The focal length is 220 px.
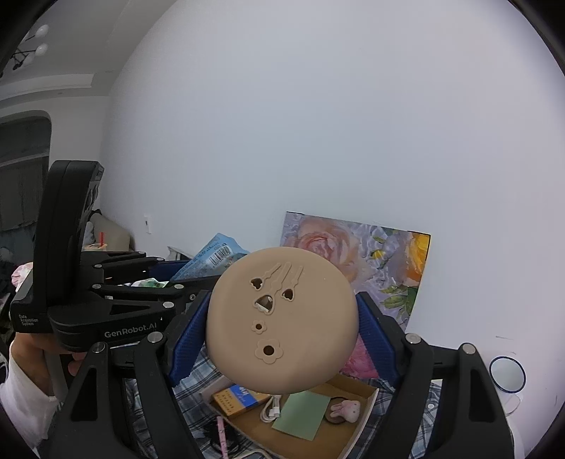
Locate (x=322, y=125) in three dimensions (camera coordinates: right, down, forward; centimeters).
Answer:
(8.4, -22.8, 40.1)

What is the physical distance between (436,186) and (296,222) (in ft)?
0.95

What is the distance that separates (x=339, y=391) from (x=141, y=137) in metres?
1.39

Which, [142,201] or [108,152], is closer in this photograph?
[142,201]

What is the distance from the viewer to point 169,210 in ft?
2.64

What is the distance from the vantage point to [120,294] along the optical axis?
0.357 ft

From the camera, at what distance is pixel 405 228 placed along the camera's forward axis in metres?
0.34

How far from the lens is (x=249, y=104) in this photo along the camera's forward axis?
497mm

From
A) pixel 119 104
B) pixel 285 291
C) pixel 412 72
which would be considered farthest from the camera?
pixel 119 104

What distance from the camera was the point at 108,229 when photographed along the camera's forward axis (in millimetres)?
1412

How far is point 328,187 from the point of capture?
420mm

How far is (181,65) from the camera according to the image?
661 millimetres

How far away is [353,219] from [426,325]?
0.27 meters

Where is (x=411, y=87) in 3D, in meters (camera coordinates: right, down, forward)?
(0.242, -0.278, 0.280)

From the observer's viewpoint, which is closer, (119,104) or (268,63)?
(268,63)

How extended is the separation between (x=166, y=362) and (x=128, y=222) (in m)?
1.54

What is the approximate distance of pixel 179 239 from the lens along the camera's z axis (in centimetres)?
78.5
